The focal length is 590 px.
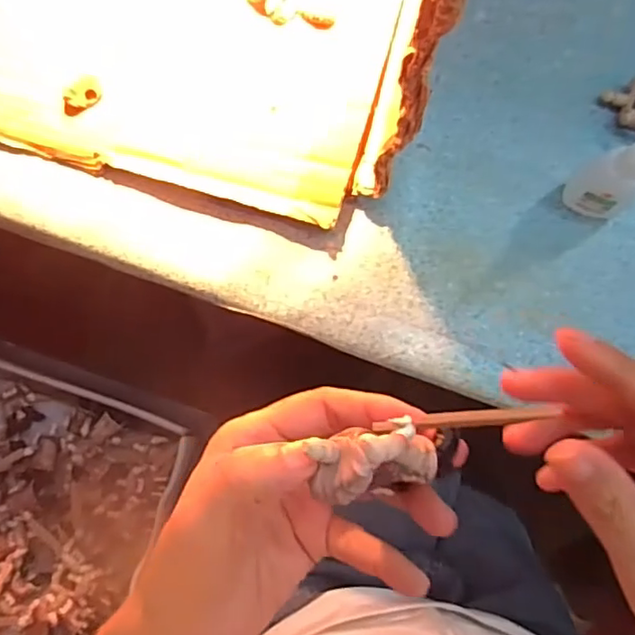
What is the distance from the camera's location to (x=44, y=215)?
34.7cm

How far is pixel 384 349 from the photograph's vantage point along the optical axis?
1.087ft

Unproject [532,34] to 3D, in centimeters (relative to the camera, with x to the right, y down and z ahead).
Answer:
(13.1, -17.3, 35.8)

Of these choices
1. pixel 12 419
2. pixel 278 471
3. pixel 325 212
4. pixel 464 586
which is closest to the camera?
pixel 278 471

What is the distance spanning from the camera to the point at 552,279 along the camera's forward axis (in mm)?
338

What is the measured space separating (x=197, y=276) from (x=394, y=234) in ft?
0.38

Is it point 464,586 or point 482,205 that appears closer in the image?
point 482,205

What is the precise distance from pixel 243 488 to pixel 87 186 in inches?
9.42

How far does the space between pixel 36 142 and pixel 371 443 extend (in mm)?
285

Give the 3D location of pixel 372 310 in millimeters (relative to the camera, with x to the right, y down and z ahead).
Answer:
(32, -4, 334)

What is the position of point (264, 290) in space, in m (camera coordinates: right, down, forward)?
(-0.030, -0.015, 0.338)

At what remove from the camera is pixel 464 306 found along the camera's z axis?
337 millimetres

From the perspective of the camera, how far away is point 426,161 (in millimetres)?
347

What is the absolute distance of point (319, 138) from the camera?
337 millimetres

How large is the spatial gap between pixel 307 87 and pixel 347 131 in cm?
3.7

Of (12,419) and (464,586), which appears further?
(12,419)

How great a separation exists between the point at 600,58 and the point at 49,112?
33.0cm

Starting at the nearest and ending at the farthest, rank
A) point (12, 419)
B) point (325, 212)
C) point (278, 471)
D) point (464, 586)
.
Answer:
point (278, 471) < point (325, 212) < point (464, 586) < point (12, 419)

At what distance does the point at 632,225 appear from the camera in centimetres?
34.2

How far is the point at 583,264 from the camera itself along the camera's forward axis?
33.9 centimetres

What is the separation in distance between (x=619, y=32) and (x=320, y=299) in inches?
9.66

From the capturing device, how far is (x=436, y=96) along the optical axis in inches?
13.81

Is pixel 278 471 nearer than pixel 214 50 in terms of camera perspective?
Yes
